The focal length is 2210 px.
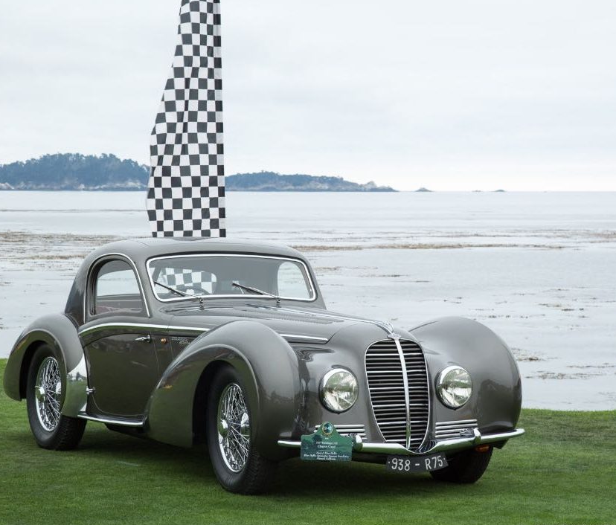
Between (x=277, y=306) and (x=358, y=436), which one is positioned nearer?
(x=358, y=436)

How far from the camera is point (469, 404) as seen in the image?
14596 mm

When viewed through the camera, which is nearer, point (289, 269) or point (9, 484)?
point (9, 484)

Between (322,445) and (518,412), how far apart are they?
7.75ft

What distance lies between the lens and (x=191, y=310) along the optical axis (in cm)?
1613

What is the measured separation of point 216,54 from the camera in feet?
77.4

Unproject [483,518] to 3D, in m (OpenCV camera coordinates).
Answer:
(1.02, 1.49, 12.81)

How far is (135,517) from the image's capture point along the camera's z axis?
1264 cm

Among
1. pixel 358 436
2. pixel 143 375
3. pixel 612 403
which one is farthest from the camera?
pixel 612 403

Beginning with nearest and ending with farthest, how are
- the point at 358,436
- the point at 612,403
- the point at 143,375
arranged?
1. the point at 358,436
2. the point at 143,375
3. the point at 612,403

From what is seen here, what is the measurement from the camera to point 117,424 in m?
16.5

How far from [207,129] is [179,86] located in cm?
54

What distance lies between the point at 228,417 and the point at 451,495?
1.53 meters

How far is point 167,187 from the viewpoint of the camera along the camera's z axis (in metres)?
22.8

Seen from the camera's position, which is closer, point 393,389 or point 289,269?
point 393,389

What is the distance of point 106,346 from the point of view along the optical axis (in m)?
16.9

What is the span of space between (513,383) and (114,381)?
3.26 metres

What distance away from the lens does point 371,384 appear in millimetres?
13841

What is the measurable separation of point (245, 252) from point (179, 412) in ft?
9.05

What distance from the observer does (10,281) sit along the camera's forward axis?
58659 mm

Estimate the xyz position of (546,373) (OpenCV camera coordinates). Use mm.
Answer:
(3232, 1508, 29921)

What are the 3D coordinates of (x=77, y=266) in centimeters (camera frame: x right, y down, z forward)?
(-731, 13, 6991)

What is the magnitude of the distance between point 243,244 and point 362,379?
3985mm
